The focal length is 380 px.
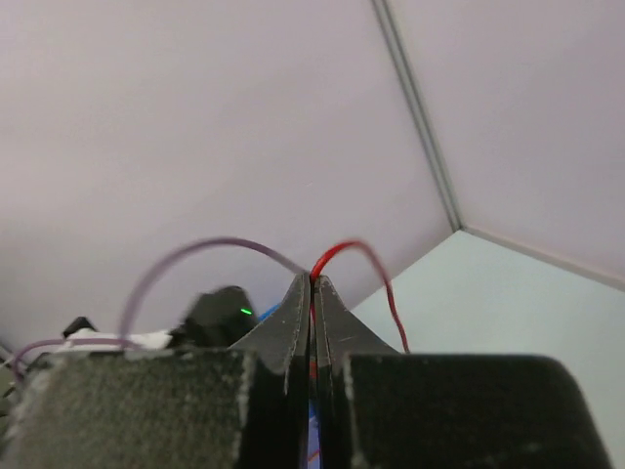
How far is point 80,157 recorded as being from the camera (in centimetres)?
70.5

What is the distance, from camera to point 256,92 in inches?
31.04

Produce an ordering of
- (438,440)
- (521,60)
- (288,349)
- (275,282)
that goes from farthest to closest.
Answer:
1. (275,282)
2. (521,60)
3. (288,349)
4. (438,440)

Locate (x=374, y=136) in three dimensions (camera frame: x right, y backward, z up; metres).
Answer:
(0.139, -0.920, 0.242)

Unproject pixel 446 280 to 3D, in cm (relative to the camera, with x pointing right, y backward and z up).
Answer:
(31.0, -91.1, -10.5)

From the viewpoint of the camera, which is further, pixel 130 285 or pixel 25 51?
pixel 130 285

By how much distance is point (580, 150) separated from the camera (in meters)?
0.62

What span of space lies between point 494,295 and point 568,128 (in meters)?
0.36

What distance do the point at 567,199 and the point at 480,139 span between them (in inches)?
8.30

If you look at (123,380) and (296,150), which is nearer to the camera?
(123,380)

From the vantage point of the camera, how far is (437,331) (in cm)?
79.8

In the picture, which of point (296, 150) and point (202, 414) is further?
point (296, 150)

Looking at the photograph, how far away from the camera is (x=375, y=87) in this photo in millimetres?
884

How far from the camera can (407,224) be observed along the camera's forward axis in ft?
3.38

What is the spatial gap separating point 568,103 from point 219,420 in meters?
0.73

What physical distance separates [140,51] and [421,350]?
789 mm

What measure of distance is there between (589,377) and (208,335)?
1.937 feet

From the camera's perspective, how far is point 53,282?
0.75m

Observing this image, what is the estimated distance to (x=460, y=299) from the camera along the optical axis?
84.5 cm

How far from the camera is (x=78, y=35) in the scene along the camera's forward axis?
2.137 feet

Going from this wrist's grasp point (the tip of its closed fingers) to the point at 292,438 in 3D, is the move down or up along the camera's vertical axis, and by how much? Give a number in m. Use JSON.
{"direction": "down", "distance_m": 0.017}

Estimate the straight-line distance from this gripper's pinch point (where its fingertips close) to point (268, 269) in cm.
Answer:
77.8

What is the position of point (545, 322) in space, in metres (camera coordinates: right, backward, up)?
(0.424, -0.702, -0.160)

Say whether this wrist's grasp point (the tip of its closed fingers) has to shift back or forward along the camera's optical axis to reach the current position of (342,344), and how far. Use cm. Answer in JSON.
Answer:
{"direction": "back", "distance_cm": 7.1}

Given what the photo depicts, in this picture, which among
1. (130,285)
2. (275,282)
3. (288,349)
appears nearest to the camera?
(288,349)

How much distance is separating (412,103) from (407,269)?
41.9cm

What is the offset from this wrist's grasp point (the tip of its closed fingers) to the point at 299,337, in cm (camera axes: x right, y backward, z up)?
(-0.3, 6.5, -0.5)
